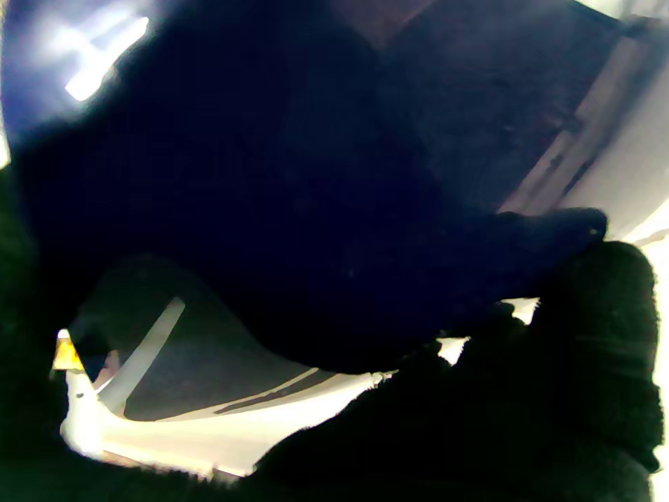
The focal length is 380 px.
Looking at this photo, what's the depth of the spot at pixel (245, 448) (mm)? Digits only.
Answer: 427
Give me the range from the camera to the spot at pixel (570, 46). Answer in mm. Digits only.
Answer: 77
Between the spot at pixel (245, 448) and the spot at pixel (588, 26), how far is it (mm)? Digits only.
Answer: 466
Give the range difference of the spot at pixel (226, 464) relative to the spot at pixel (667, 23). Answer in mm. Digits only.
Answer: 434
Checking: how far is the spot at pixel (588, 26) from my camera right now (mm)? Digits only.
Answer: 78
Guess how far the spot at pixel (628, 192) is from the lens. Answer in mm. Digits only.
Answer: 102
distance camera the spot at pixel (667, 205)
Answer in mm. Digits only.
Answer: 102
